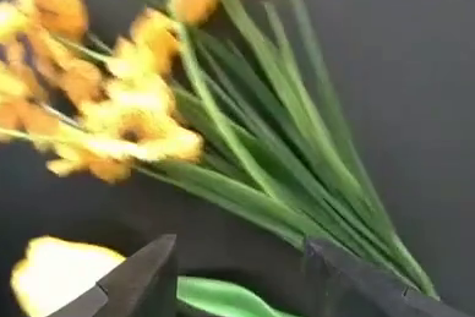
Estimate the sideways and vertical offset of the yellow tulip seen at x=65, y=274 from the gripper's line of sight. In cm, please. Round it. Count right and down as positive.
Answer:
-6, +2
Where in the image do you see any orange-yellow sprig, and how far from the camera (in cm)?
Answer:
x=109, y=124, 13 centimeters
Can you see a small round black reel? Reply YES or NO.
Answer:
NO.
